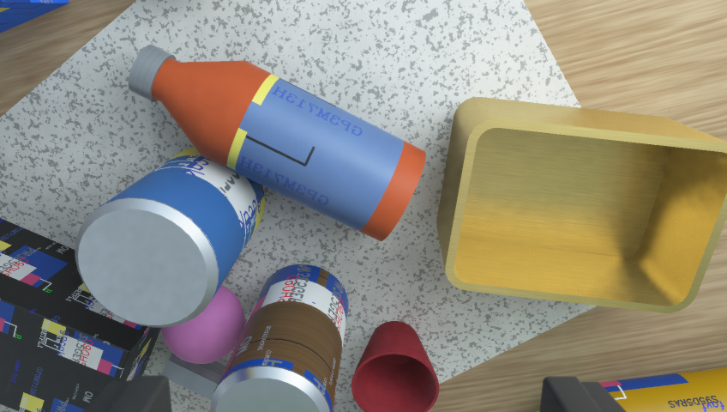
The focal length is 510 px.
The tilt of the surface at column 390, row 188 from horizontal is 19 degrees.
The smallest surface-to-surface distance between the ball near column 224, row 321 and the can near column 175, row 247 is 2.1 centimeters.
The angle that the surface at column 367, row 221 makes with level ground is 27 degrees.
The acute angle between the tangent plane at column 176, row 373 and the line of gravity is 90 degrees.
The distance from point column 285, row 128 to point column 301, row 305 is 11.3 centimeters.
